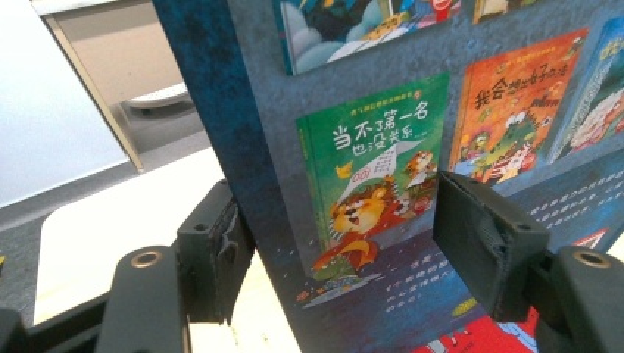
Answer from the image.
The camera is 26.0 cm above the work surface.
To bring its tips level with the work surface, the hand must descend 18.0 cm.
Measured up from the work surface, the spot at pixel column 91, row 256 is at 0.0 cm.
